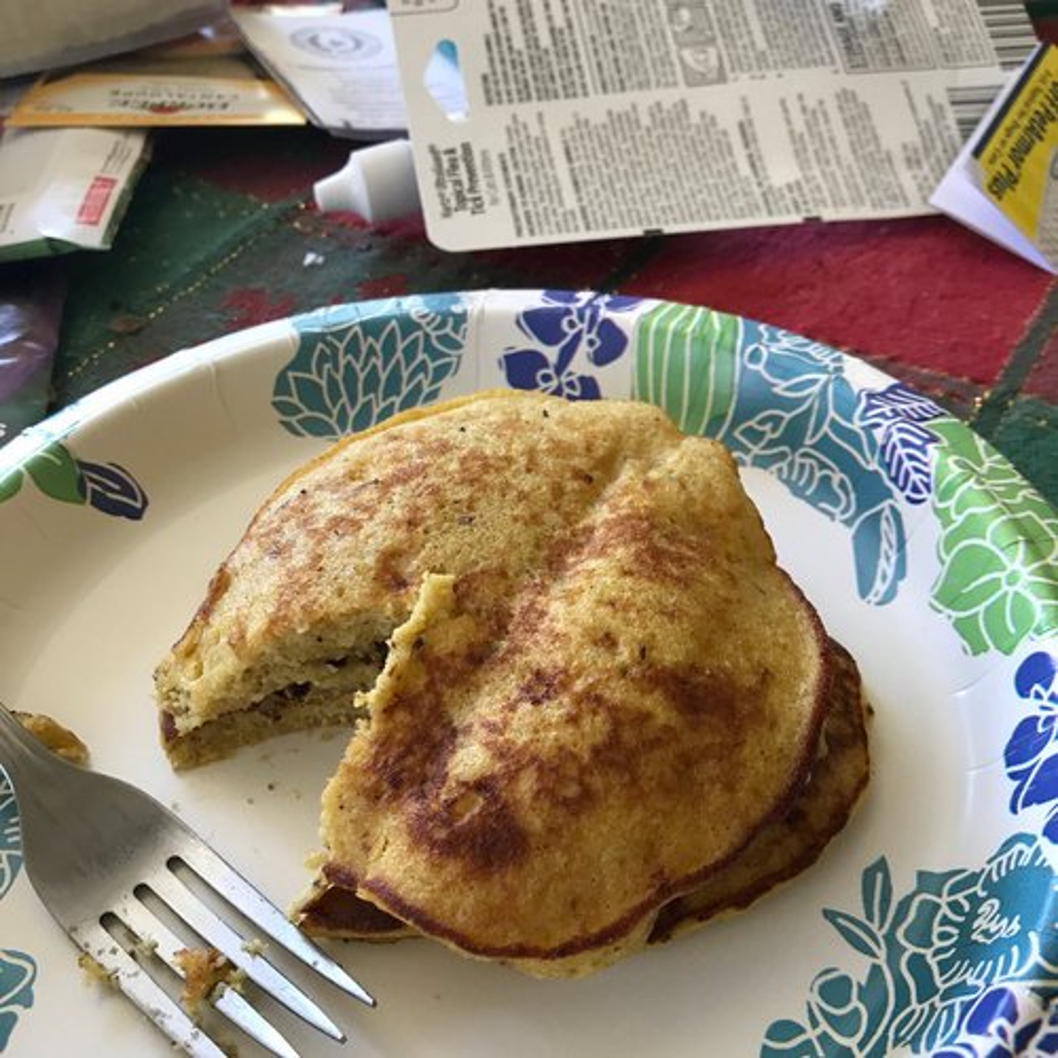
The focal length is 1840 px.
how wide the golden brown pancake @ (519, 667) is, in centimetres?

roughly 11 centimetres

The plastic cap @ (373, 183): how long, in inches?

roughly 1 inch

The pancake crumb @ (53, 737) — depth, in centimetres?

roughly 34 centimetres

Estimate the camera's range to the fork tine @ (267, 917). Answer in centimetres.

roughly 32 centimetres

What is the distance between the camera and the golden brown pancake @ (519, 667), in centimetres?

roughly 31 centimetres

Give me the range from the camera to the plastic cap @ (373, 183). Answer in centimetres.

roughly 46 centimetres

